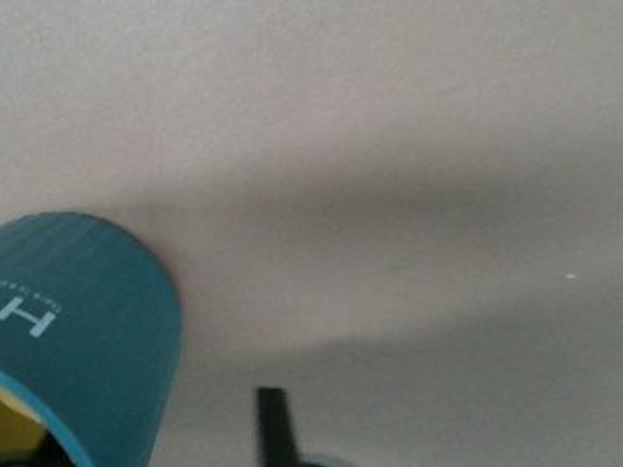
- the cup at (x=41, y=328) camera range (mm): 130
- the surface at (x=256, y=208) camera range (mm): 200
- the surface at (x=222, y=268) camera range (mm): 205
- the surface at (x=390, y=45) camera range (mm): 188
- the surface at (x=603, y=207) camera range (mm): 202
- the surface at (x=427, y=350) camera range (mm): 214
